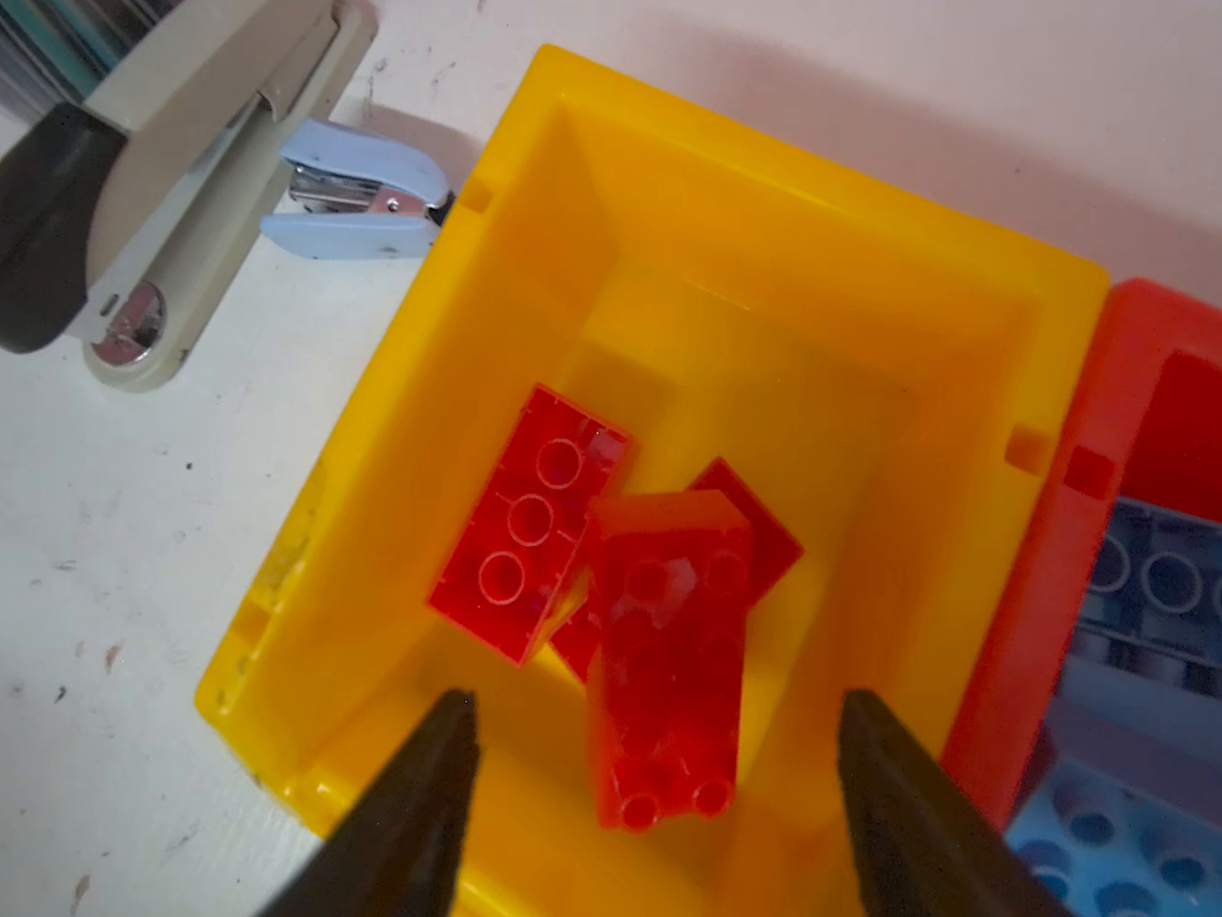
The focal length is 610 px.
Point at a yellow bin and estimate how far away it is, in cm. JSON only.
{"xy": [770, 312], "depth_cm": 18.2}
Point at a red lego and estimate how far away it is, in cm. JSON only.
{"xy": [509, 570], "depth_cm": 16.6}
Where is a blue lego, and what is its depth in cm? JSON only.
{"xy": [1207, 592], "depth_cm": 14.8}
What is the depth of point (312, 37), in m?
0.215
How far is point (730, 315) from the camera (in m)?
0.193
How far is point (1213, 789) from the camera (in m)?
0.124
